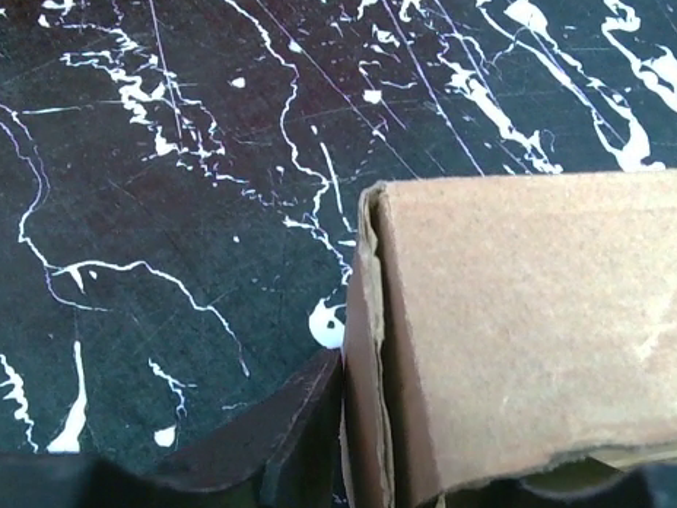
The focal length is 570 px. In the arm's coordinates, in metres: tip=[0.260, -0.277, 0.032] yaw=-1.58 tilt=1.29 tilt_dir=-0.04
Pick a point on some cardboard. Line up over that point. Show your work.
Cardboard: pixel (542, 323)
Where the gripper would land: (385, 366)
Error right in the image ≈ 0.016 m
Error up in the image ≈ -0.014 m (measured parallel to the ground, though from here the point appears above the landing spot)
Image right, in the arm's axes = (cos(yaw), sin(yaw)) = (cos(-1.58), sin(-1.58)) = (-0.009, -1.000)
Image up, in the arm's axes = (-sin(yaw), cos(yaw)) = (1.000, -0.009)
Move = error right × image right + error up × image up = 0.016 × (-0.009, -1.000) + (-0.014) × (1.000, -0.009) = (-0.014, -0.016) m
Target = tip + move = (0.260, -0.277) + (-0.014, -0.016) = (0.246, -0.293) m
Length of the move = √((-0.014)² + (-0.016)²) = 0.021 m
Already lined up (within 0.02 m)? 0.021 ≥ 0.02, so no
